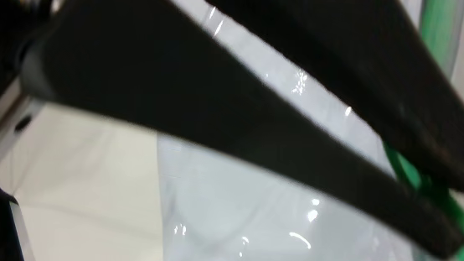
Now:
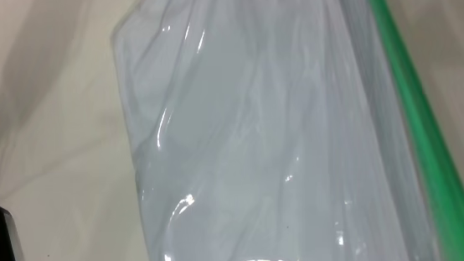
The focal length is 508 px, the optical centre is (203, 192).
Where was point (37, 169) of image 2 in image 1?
[42, 153]
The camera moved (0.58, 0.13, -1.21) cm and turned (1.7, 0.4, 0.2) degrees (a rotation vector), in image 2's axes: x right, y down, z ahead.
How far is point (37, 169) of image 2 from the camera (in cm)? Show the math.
Match in image 1: (42, 153)
Lens distortion: small
Corrected for the turn = (42, 153) rotated by (-1.7, -0.4, -0.2) degrees = (38, 169)
Disparity in x = 38 − 37 = 1 px, too small to triangulate
Depth ≈ 44.4 cm
